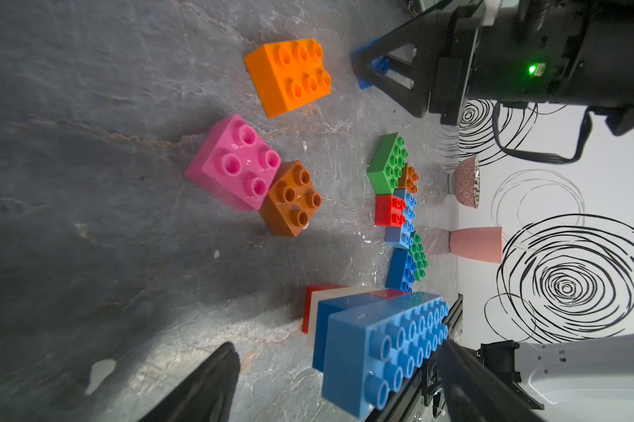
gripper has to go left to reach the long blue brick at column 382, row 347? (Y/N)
N.
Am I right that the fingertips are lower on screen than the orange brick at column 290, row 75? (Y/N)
Y.
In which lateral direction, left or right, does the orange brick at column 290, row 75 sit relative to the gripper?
Left.
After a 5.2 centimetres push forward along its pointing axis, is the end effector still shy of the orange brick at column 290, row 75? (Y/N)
Y.
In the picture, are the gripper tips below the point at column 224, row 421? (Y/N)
N.
